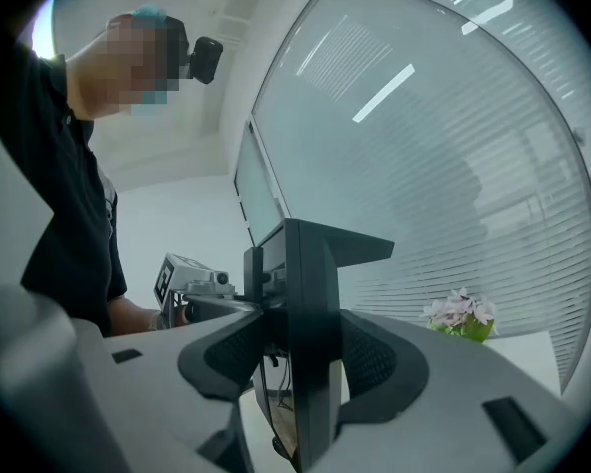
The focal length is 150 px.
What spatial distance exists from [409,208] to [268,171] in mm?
841

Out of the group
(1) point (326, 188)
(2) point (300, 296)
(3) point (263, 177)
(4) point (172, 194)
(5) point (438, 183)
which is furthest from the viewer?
(4) point (172, 194)

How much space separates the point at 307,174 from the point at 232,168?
1.323m

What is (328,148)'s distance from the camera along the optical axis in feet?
1.810

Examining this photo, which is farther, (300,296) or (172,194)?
(172,194)

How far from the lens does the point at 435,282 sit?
1.117ft

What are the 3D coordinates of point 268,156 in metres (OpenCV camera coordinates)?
(-0.184, -0.535, 0.935)

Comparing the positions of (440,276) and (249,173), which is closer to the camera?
(440,276)

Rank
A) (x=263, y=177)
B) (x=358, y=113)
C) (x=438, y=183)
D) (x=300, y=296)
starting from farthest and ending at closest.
(x=263, y=177) > (x=358, y=113) > (x=438, y=183) > (x=300, y=296)

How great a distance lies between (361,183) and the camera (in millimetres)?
482

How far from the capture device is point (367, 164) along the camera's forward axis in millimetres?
445

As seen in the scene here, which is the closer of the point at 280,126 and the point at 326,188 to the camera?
the point at 326,188

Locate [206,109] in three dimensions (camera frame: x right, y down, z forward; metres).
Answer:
(-1.227, -1.719, 1.526)

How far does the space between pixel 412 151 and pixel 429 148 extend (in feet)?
0.158

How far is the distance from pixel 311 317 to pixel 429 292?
1.648 feet

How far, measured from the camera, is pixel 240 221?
170.0cm

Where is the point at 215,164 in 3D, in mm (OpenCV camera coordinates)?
(-1060, -945, 1759)

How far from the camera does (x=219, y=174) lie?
174.6cm

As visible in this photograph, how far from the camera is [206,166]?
170.1cm

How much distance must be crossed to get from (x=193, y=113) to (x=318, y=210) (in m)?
2.274

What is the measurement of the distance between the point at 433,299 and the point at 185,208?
207.6 centimetres

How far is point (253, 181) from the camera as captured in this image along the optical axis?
122.7cm

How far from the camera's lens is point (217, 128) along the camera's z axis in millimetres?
1914
